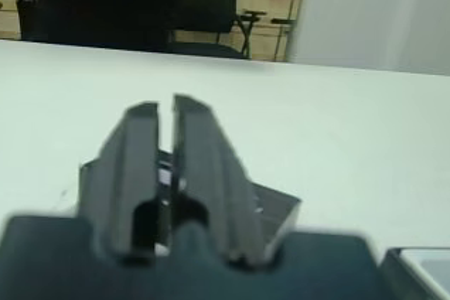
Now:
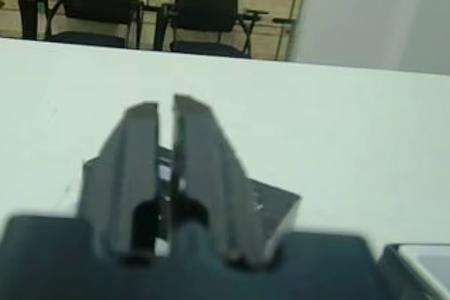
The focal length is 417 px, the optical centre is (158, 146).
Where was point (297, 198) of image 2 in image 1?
[297, 201]
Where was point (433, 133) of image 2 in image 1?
[433, 134]
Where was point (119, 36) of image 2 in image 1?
[117, 37]
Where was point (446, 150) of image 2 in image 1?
[446, 151]
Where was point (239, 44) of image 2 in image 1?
[238, 45]
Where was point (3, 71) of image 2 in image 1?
[0, 73]
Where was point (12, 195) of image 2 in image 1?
[9, 198]
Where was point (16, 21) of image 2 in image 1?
[14, 23]
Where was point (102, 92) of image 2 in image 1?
[100, 94]
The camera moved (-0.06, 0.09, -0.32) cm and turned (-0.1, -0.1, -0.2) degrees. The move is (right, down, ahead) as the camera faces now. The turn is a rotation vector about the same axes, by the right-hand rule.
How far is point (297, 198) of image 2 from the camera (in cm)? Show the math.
Match in image 1: (297, 201)
Lens distortion: small
Corrected for the turn = (297, 201) rotated by (0.1, 0.1, 0.2) degrees = (298, 201)
Shift in y = 201 − 198 = 3 px, too small to triangulate
Depth by eye ≈ 20.5 cm
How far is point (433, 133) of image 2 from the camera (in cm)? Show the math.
Match in image 1: (433, 134)
Lens distortion: small
Corrected for the turn = (433, 134) rotated by (0.1, 0.1, 0.2) degrees = (434, 134)
Shift in x = 434 − 433 = 1 px, too small to triangulate
Depth by eye ≈ 42.6 cm
